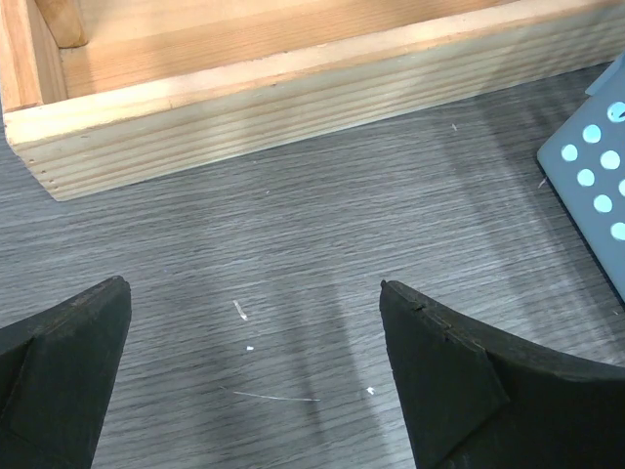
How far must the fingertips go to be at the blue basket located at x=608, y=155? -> My estimate: 171 mm.
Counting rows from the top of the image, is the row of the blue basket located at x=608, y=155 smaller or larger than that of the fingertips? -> The row number is smaller for the blue basket located at x=608, y=155.
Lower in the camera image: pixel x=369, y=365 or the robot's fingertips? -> Pixel x=369, y=365 is lower in the camera image.
